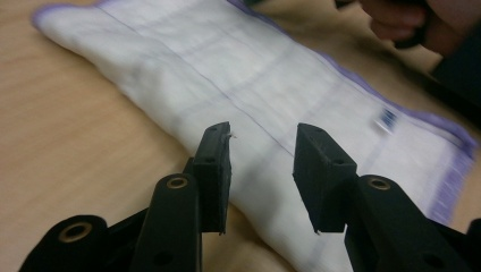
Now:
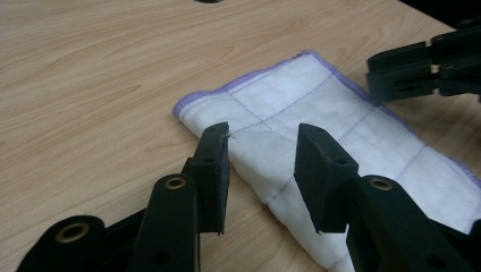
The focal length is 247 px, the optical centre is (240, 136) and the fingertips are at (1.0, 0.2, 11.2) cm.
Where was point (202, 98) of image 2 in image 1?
[67, 10]
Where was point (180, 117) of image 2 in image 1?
[42, 28]
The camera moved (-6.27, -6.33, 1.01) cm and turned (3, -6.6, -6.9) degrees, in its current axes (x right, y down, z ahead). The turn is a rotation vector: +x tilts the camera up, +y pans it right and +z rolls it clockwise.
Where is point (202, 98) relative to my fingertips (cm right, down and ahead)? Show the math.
In image 1: (67, 10)
Lens distortion: small
Without the rotation = (67, 10) rotated by (-3, 6.6, 6.9) degrees = (124, 17)
Shift in y = 17 − 98 = -81 px
Pixels from centre = 17 − 136 = -119 px
Depth = (focal length × move down − pixels from centre × move ahead) / shift = (247 × (-6.33) − (-119) × 1.01) / (-81) = (-1563.51 − (-120.19)) / (-81) = -1443.32 / (-81) = 17.8 cm
Right of the camera = (x − centre x) × depth / focal length = (202 − 240) × 17.8 / 247 = -2.7 cm
Down from the camera = (y − centre y) × depth / focal length = (98 − 136) × 17.8 / 247 = -2.7 cm
From the fingertips = (right, down, depth) − fingertips = (-2.7, -2.7, 17.8) − (1.0, 0.2, 11.2) = (-3.7, -2.9, 6.6) cm
If I closed now, would that point be between the fingertips? no
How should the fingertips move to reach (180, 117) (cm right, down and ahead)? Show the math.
In image 1: (42, 28)
Lens distortion: small
Without the rotation = (42, 28) rotated by (-3, 6.6, 6.9) degrees = (100, 31)
Shift in y = 31 − 117 = -86 px
Pixels from centre = 31 − 136 = -105 px
Depth = (focal length × move down − pixels from centre × move ahead) / shift = (247 × (-6.33) − (-105) × 1.01) / (-86) = (-1563.51 − (-106.05)) / (-86) = -1457.46 / (-86) = 16.9 cm
Right of the camera = (x − centre x) × depth / focal length = (180 − 240) × 16.9 / 247 = -4.1 cm
Down from the camera = (y − centre y) × depth / focal length = (117 − 136) × 16.9 / 247 = -1.3 cm
From the fingertips = (right, down, depth) − fingertips = (-4.1, -1.3, 16.9) − (1.0, 0.2, 11.2) = (-5.1, -1.5, 5.7) cm
If I closed now, would that point be between the fingertips? no
